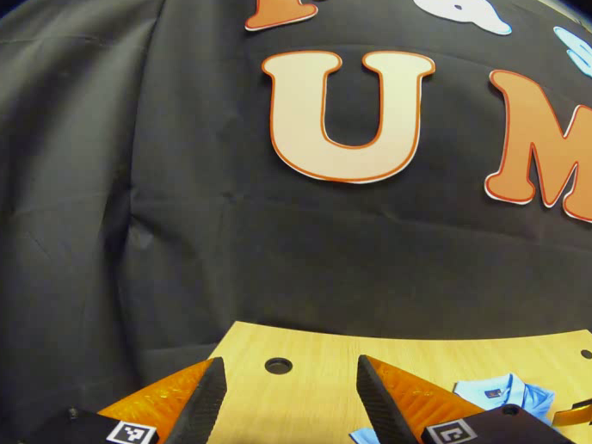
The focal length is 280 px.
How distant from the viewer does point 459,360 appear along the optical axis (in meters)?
0.454

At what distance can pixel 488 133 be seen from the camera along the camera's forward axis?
40.1cm

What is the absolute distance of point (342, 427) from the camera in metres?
0.306

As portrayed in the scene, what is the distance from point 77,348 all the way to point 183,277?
0.297 m

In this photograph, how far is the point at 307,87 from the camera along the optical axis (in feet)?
1.579

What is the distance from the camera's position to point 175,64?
478 millimetres

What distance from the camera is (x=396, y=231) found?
50.7cm

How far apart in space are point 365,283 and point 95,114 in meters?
0.663

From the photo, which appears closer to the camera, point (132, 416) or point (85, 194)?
point (132, 416)

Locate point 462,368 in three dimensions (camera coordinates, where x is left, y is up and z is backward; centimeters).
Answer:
(-36.0, -33.9, -42.5)

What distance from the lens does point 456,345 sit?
20.11 inches

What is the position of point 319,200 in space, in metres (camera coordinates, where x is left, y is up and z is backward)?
(-0.046, 0.049, -0.530)

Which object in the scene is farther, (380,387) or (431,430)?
(380,387)

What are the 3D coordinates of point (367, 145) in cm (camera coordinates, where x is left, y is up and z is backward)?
(-13.1, 16.1, -47.8)

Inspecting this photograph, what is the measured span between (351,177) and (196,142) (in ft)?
1.063

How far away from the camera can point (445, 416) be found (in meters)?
0.065

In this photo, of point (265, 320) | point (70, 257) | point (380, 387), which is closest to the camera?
point (380, 387)

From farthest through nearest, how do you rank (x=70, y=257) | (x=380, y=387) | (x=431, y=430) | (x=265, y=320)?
(x=265, y=320) → (x=70, y=257) → (x=380, y=387) → (x=431, y=430)

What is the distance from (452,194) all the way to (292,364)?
48.8 cm

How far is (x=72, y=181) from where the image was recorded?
35.8 cm

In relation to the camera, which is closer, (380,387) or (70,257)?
(380,387)

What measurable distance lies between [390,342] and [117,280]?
612 mm

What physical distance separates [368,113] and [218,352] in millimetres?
613
